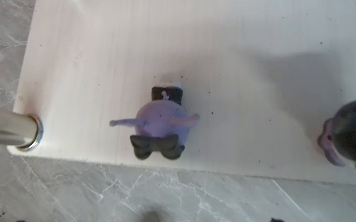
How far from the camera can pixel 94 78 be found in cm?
19.9

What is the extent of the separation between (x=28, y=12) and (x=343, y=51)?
0.354m

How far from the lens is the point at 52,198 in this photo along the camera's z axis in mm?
250

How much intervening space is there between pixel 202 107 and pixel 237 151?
1.44 inches

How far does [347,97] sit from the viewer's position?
0.560 ft

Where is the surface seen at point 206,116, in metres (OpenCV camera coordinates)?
(0.019, 0.003, 0.180)

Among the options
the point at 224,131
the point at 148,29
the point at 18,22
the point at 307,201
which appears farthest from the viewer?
the point at 18,22

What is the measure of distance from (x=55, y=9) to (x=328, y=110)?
0.241m

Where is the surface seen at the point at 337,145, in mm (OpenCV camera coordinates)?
(79, 16, 135)

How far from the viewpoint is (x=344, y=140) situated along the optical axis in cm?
12.8

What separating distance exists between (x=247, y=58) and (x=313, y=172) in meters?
0.082

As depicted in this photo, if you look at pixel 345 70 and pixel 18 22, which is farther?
pixel 18 22

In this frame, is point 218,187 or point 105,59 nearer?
point 105,59

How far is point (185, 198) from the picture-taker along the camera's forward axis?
23.4 cm

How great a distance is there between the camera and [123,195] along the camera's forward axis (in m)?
0.242

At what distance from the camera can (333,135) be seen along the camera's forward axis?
0.136 meters

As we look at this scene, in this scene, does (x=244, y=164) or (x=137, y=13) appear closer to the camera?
(x=244, y=164)

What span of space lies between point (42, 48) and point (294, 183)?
0.254 meters

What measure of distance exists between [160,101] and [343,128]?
0.094 metres

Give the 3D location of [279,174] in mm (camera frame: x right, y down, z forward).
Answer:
(63, 38, 167)

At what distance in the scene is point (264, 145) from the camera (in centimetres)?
17.2

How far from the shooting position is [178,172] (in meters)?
0.239

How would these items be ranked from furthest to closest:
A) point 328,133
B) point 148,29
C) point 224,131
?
point 148,29 → point 224,131 → point 328,133
